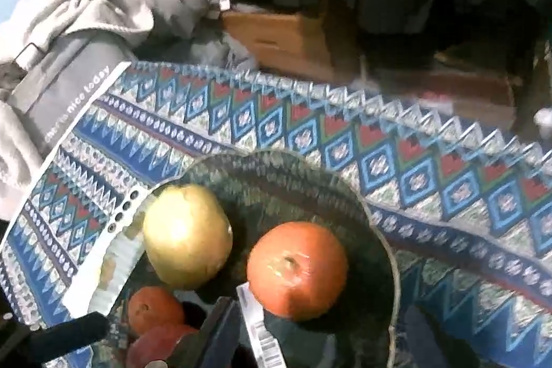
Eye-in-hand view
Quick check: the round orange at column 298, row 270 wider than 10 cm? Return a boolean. False
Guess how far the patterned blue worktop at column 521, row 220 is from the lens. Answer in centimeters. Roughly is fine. It's 20 cm away.
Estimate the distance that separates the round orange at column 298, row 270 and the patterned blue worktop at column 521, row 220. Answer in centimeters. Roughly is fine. 16 cm
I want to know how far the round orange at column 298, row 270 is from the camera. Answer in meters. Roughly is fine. That's 0.19 m.
